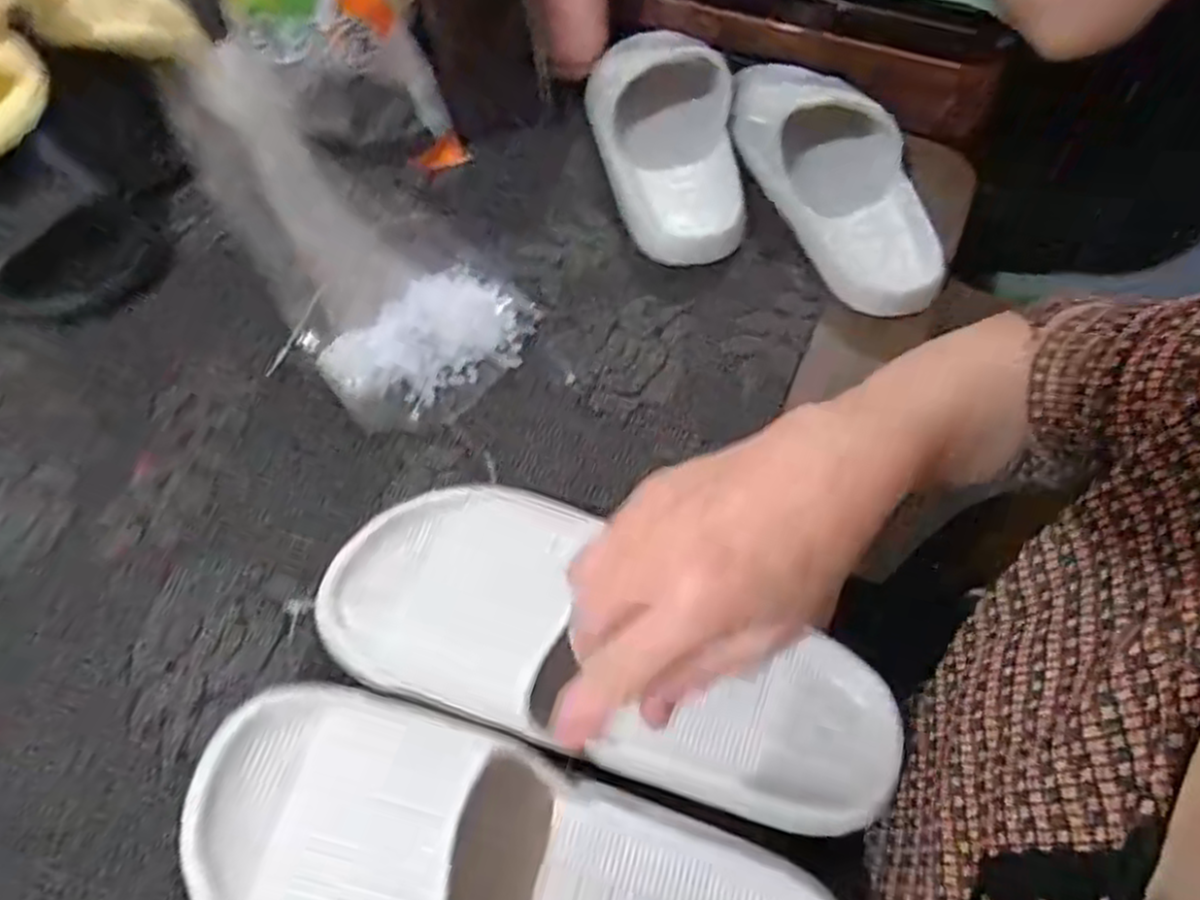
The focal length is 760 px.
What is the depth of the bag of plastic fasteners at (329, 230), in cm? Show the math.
Edges: (156, 70), (496, 380)
Real size parallel to the image plane ~ 32.9 cm
Apparent size = sqrt((496 - 156)**2 + (380 - 70)**2) = 460 px
Depth = focal length * real size / apparent size = 760 * 32.9 / 460 = 54.4 cm
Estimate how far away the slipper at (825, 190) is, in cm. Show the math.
Edges: (761, 65), (925, 310)
Real size parallel to the image plane ~ 21.5 cm
Apparent size = sqrt((925 - 761)**2 + (310 - 65)**2) = 295 px
Depth = focal length * real size / apparent size = 760 * 21.5 / 295 = 55.4 cm
